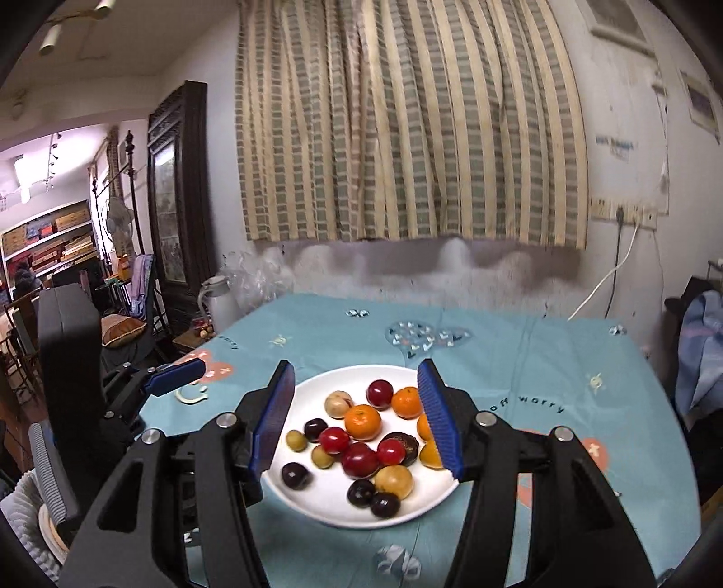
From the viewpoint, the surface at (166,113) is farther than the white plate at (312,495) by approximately 89.2 centimeters.
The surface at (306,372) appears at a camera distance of 45.2 centimeters.
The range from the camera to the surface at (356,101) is 78.0 centimeters.
